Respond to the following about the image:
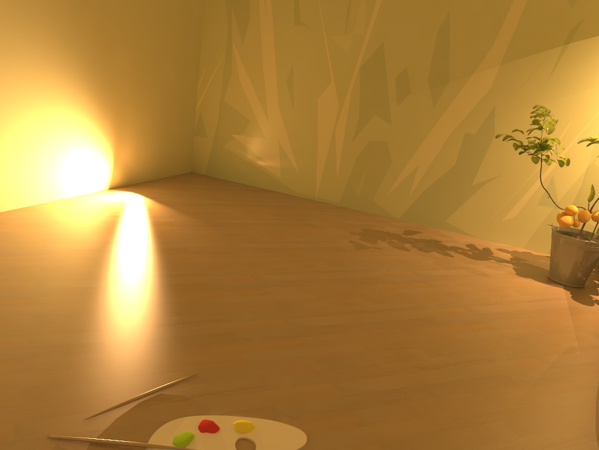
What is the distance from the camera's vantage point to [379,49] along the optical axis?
3.23 m

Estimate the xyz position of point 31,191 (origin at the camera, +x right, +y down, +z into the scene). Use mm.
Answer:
(-1359, -170, 2628)

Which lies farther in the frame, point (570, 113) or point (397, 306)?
point (570, 113)

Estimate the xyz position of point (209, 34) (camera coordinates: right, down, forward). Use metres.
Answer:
(-0.64, -1.34, 3.65)

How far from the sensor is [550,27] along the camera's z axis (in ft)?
9.39

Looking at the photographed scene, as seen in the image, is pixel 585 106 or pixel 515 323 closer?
pixel 515 323

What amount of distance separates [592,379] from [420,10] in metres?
2.27

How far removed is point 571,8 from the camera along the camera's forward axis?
281cm

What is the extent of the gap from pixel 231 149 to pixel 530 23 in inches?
81.7

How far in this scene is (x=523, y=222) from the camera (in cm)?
313

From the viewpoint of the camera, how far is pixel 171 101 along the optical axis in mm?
3517

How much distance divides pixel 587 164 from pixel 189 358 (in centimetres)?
252

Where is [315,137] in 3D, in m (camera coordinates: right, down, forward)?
(0.10, -0.59, 3.51)

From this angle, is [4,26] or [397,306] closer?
[397,306]

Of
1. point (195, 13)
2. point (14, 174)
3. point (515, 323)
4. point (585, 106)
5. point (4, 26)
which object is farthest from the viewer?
point (195, 13)

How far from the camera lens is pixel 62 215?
257 centimetres

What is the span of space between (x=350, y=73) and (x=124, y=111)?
56.2 inches

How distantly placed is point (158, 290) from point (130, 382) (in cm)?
58

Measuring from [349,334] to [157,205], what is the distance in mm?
1600

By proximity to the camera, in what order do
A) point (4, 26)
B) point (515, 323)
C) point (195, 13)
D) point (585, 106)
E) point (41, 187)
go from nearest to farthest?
point (515, 323)
point (4, 26)
point (41, 187)
point (585, 106)
point (195, 13)

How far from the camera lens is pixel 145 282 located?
196cm

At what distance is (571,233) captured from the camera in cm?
260

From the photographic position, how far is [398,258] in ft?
8.67
